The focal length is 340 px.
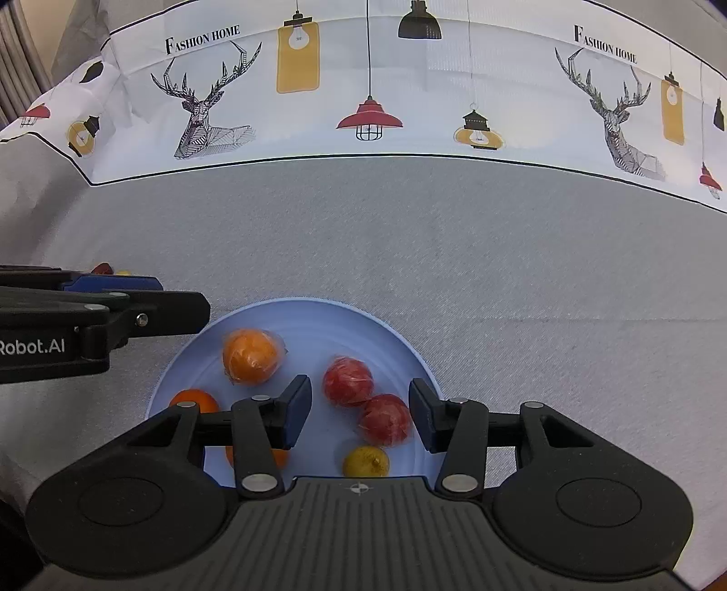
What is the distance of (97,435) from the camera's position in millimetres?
206

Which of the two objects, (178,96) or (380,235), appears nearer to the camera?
(380,235)

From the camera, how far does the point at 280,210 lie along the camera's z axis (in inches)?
12.71

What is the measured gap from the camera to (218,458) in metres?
0.182

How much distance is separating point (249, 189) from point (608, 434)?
1.332 feet

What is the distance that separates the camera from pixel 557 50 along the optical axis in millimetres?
320

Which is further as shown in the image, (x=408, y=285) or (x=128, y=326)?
(x=408, y=285)

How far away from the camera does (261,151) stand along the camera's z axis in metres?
0.379

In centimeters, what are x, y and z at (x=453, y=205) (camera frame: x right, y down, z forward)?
(8.9, -9.6, 31.1)

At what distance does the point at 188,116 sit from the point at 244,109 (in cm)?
10.0

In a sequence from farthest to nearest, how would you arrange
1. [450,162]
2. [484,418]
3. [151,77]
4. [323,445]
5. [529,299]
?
[151,77]
[450,162]
[529,299]
[323,445]
[484,418]

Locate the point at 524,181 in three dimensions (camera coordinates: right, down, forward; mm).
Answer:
(179, -136, 326)

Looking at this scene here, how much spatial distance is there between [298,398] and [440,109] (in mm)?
408

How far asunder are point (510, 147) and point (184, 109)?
0.472 metres

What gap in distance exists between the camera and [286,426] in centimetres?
9.3

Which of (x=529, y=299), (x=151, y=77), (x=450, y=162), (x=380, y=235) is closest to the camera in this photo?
(x=529, y=299)

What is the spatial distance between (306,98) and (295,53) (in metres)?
0.076

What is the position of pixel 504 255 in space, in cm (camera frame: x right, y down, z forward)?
(12.5, -4.4, 27.8)

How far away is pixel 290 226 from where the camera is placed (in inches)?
12.24

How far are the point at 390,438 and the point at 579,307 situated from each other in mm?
192

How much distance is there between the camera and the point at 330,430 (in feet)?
0.680

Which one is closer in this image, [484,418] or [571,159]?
[484,418]

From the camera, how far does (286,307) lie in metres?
0.236
